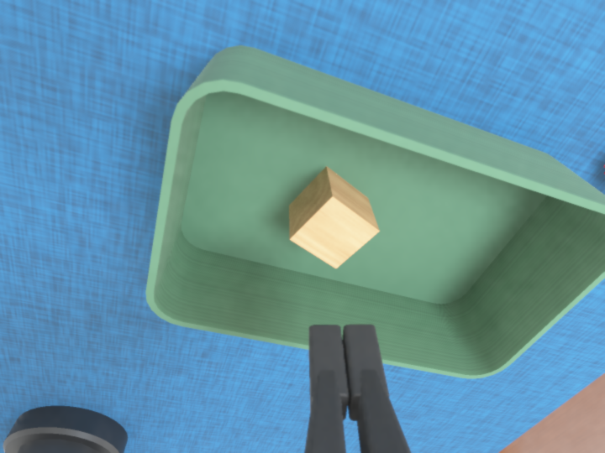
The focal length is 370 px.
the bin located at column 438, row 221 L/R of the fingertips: right
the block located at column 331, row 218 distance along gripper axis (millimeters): 49
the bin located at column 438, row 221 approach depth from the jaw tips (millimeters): 80
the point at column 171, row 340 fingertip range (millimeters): 164
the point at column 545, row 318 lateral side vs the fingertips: right
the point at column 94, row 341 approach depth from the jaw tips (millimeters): 77
